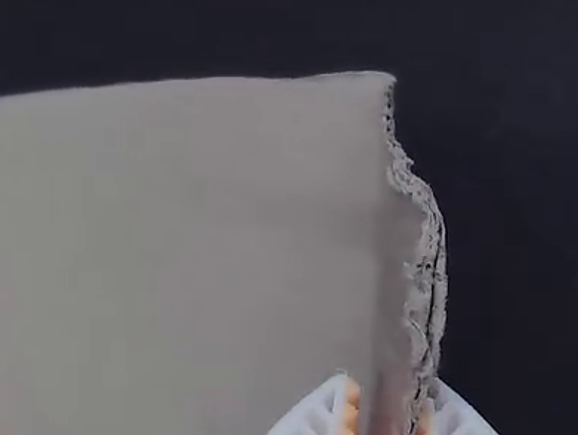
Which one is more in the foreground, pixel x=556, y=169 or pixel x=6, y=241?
pixel x=6, y=241

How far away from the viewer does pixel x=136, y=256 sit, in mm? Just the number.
208

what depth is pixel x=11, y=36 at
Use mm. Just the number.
536

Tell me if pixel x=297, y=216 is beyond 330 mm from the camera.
no

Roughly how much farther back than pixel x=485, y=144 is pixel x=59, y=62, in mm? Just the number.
160

